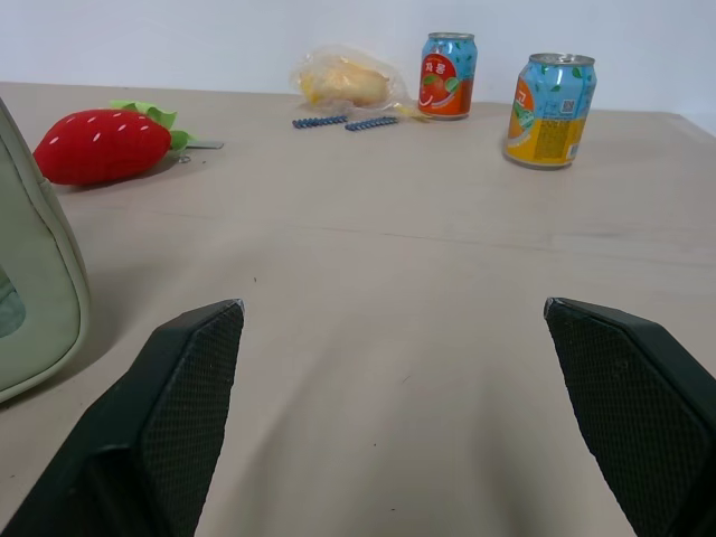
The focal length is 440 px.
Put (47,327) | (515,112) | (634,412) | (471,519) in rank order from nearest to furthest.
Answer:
(634,412) → (471,519) → (47,327) → (515,112)

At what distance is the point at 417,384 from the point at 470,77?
42.0cm

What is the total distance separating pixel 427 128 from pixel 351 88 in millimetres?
103

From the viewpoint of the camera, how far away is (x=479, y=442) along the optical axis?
0.16 meters

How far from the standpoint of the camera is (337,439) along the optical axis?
164mm

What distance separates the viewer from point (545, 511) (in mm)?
136

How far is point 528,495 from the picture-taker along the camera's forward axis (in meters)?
0.14

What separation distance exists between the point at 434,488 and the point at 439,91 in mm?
443

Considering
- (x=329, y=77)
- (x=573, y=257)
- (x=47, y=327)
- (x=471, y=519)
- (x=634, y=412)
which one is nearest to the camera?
(x=634, y=412)

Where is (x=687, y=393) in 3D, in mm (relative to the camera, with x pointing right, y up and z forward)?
(47, -18, 61)

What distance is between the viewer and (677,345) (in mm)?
70

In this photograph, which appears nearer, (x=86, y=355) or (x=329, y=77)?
(x=86, y=355)

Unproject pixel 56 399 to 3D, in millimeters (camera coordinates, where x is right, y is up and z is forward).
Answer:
(-121, -55, 180)

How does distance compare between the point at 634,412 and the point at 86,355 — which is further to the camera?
the point at 86,355

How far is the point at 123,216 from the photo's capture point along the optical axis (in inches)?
12.53

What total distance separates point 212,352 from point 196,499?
0.079ft

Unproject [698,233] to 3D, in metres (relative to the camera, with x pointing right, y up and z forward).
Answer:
(0.230, 0.022, 0.291)

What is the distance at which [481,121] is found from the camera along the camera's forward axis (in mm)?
494

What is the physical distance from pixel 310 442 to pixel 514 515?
0.236 ft

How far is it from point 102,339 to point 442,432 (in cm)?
16.0

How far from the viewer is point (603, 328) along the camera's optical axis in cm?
7.9

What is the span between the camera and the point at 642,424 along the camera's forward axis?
6.9cm

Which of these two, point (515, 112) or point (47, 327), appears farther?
point (515, 112)
